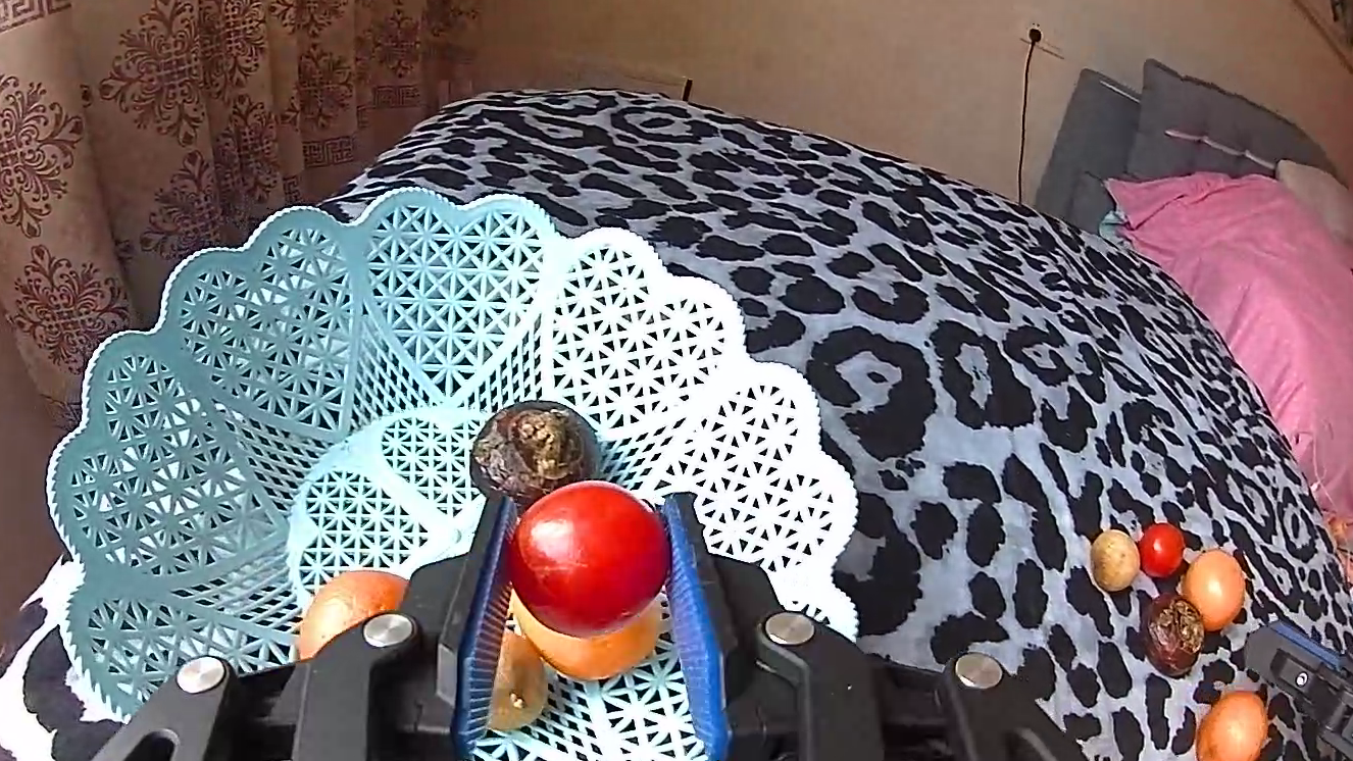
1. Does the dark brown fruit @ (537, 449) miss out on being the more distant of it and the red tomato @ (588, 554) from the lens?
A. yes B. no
B. no
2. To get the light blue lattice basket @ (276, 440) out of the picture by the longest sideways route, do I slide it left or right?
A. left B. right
B. right
